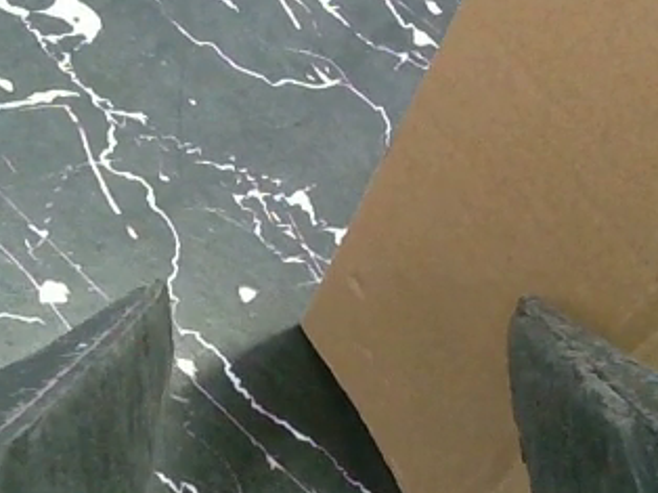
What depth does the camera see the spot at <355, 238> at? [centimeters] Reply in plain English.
The distance between the lens and the spot at <355, 238> is 19.0 centimeters.
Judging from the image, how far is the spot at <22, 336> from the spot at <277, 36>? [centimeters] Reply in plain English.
Taking depth into account, the spot at <22, 336> and the spot at <277, 36> are 13.3 centimeters apart.
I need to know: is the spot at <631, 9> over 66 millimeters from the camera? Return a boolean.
true
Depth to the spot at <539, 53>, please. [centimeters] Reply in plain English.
Measured from the camera, the spot at <539, 53> is 13.2 centimeters away.
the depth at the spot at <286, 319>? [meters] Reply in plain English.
The spot at <286, 319> is at a depth of 0.219 meters.
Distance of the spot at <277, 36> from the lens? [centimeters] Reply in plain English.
Looking through the camera, the spot at <277, 36> is about 27.1 centimeters away.
